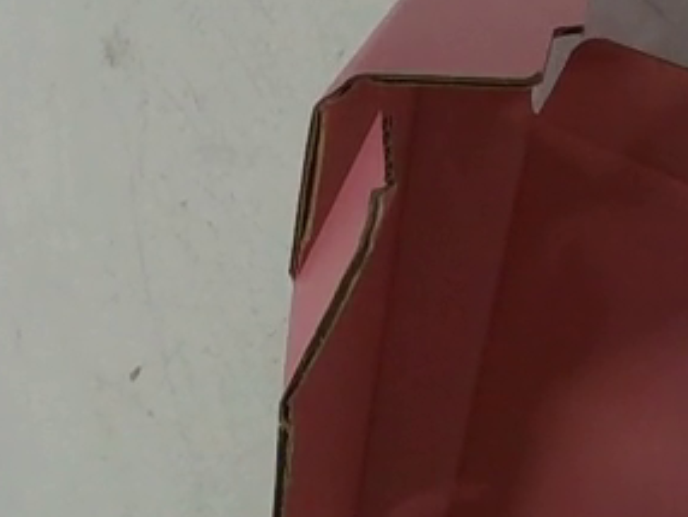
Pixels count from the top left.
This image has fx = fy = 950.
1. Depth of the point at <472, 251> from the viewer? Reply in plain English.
Depth: 7.8 inches.
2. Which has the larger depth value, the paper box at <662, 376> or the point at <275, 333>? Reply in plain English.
The point at <275, 333>.
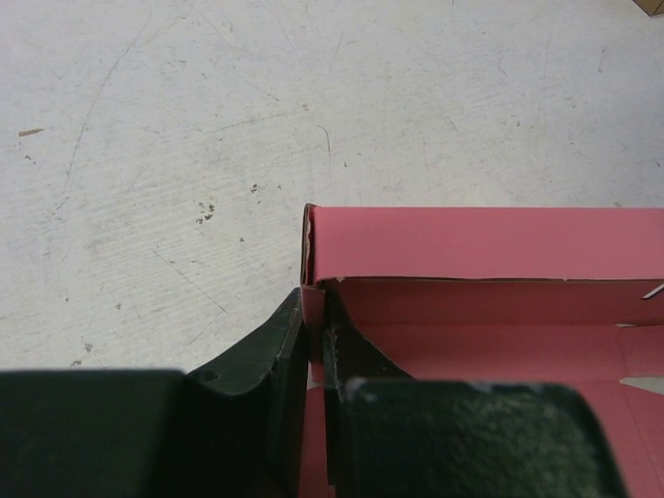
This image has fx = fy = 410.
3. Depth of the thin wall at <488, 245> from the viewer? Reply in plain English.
Depth: 3.8 inches.
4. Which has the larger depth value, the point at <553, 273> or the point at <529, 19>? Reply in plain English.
The point at <529, 19>.
